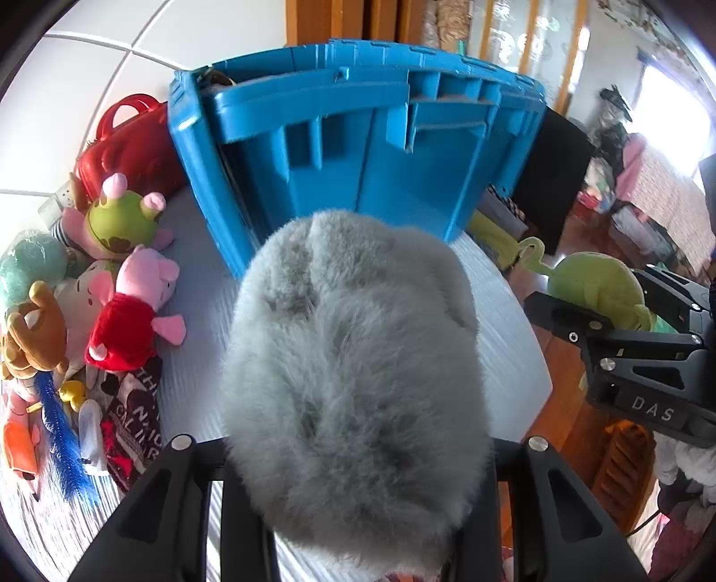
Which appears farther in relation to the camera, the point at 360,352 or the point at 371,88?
the point at 371,88

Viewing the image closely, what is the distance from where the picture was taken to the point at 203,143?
0.105 meters

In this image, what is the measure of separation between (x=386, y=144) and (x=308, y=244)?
0.165 m

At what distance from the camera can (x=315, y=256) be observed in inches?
3.04

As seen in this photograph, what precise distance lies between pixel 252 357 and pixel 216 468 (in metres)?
0.043

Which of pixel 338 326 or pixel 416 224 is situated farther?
pixel 416 224

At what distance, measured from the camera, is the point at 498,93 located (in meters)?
0.186

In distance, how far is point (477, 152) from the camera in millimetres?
273

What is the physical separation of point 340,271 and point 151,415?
1.117 ft

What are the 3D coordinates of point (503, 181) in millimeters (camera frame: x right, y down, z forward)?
(232, -194, 361)

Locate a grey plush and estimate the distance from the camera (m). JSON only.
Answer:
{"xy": [354, 381], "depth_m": 0.059}

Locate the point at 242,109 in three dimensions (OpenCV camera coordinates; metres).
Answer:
(-0.058, -0.098, 0.105)

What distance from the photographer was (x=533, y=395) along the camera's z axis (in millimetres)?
308

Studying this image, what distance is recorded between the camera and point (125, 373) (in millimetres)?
248

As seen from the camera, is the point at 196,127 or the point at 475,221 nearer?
the point at 196,127

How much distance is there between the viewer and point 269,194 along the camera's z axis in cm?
17.3

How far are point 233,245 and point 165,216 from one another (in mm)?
494

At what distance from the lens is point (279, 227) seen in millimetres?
207
